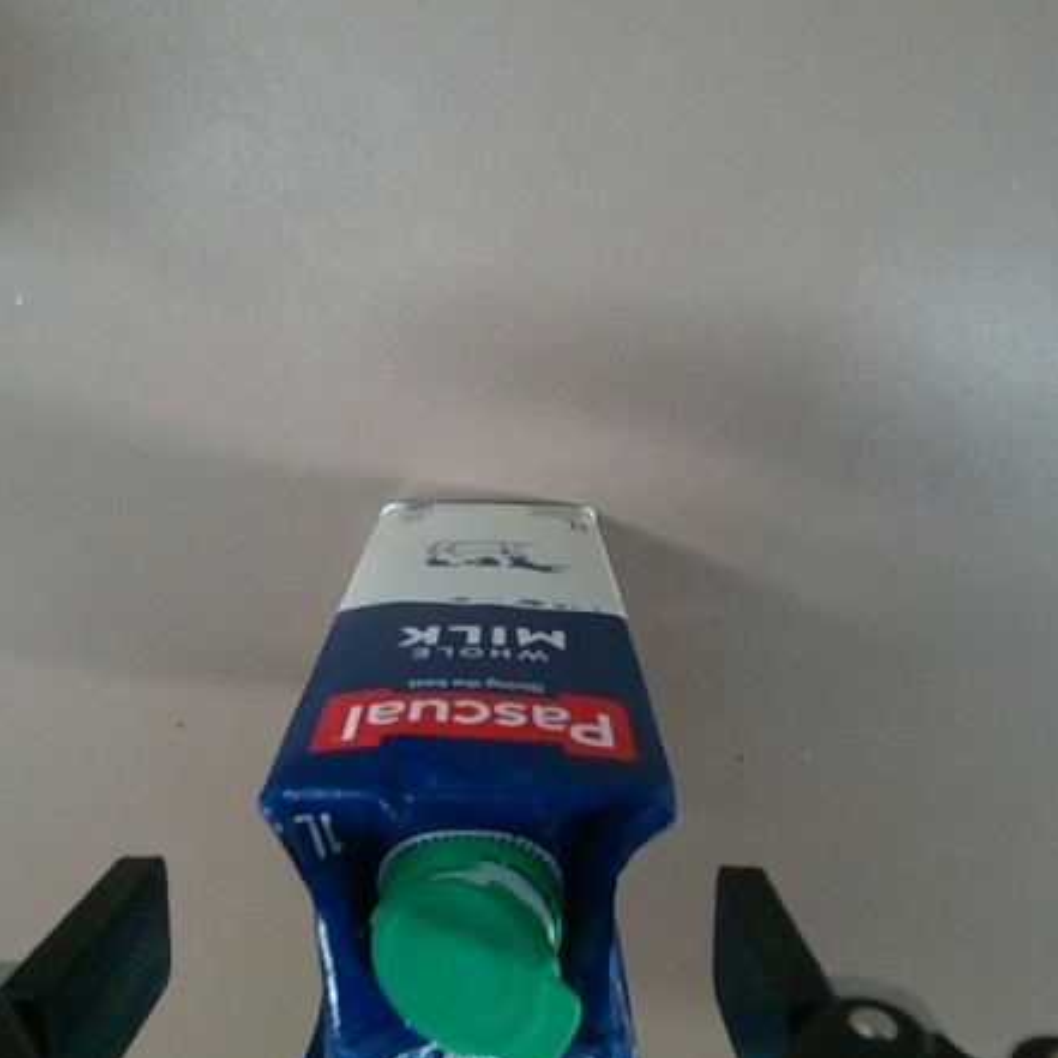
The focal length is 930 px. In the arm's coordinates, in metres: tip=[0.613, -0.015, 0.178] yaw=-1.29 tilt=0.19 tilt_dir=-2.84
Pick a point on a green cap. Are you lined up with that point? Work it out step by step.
Green cap: pixel (471, 903)
Where the gripper would land: (443, 916)
Offset right in the image ≈ 0.006 m
Offset up in the image ≈ 0.021 m
Image right, in the arm's axes = (cos(yaw), sin(yaw)) = (cos(-1.29), sin(-1.29)) = (0.277, -0.961)
Image up, in the arm's axes = (-sin(yaw), cos(yaw)) = (0.961, 0.277)
Move = offset right * image right + offset up * image up = 0.006 * (0.277, -0.961) + 0.021 * (0.961, 0.277) = (0.022, 0.000) m
New position = tip + move = (0.613, -0.015) + (0.022, 0.000) = (0.635, -0.015) m
Length of the move = sqrt(0.022^2 + 0.000^2) = 0.022 m
Lined up (within 0.02 m)? 0.022 >= 0.02, so no
